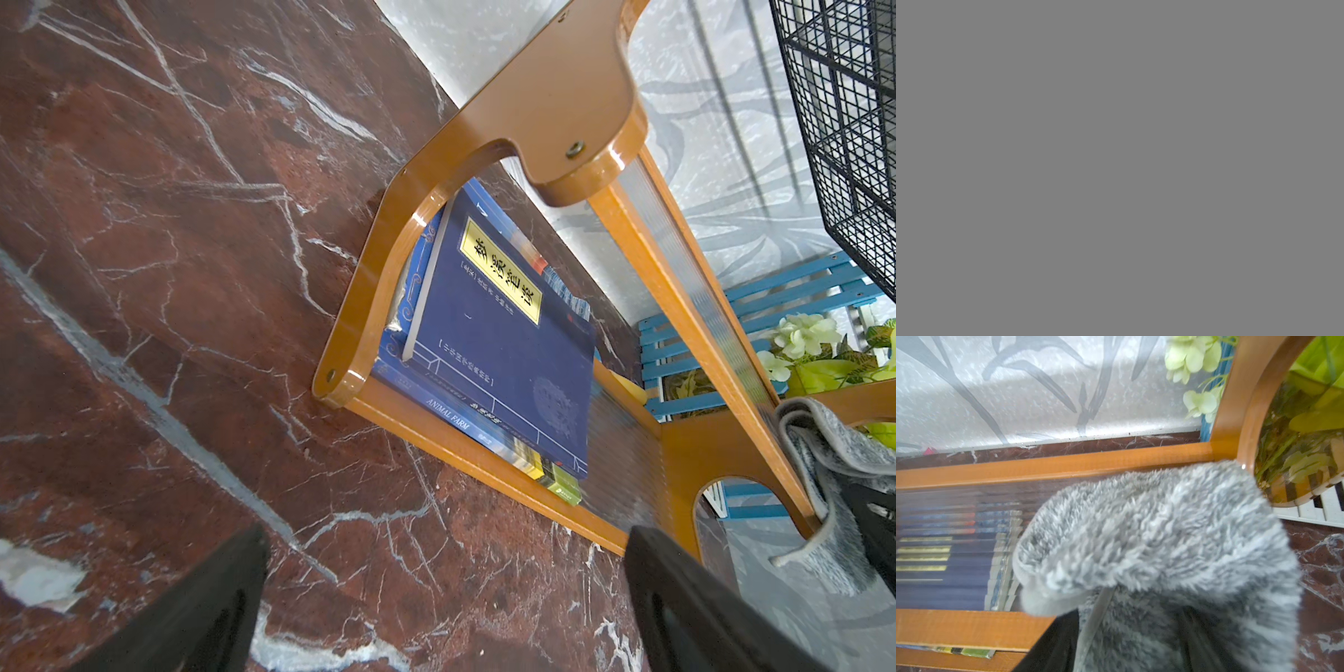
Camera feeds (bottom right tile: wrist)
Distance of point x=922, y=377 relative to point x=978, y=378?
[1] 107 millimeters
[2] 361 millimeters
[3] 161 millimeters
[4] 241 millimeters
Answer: 1
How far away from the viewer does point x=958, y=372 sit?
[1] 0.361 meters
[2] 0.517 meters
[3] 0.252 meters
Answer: 1
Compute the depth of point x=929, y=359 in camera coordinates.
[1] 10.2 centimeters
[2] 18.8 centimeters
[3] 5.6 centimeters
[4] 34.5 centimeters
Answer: 4
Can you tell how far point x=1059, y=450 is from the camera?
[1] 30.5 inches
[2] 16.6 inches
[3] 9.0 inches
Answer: 2
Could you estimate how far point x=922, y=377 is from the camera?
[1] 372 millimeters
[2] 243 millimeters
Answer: 1
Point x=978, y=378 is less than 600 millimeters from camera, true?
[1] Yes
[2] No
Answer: 1
